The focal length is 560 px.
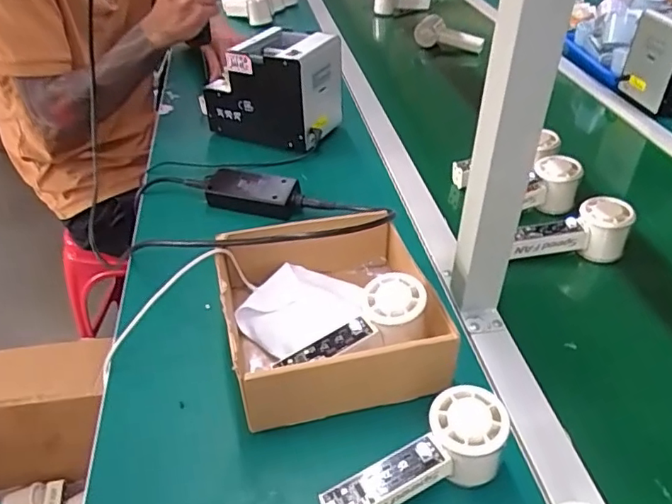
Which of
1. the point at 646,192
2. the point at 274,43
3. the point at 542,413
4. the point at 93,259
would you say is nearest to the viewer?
the point at 542,413

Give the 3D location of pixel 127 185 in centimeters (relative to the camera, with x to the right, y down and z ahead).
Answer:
(-39.8, -12.6, 106.3)

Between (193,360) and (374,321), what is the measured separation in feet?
0.58

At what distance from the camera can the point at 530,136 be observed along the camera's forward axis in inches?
18.27

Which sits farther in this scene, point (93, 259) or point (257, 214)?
point (93, 259)

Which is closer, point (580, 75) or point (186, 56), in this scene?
point (580, 75)

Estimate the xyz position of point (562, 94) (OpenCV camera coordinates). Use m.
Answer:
(0.480, -0.334, 1.182)

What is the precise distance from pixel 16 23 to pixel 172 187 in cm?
34.4

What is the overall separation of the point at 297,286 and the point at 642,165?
741 mm

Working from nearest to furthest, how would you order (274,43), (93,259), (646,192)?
1. (274,43)
2. (646,192)
3. (93,259)

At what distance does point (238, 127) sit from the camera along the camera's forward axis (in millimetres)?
871

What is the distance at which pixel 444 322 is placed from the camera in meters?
0.47

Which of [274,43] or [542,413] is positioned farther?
[274,43]

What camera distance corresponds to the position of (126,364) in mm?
529

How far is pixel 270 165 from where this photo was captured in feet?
2.70

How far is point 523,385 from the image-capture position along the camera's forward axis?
0.52 m

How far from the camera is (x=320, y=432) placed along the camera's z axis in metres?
0.48

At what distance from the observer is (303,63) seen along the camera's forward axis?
0.76 meters

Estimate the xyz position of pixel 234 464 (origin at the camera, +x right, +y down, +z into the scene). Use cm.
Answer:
(-8.3, 17.3, 45.6)

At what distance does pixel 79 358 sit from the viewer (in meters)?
0.96

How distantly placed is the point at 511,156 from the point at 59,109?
29.04 inches

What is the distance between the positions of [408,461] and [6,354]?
85.6 cm
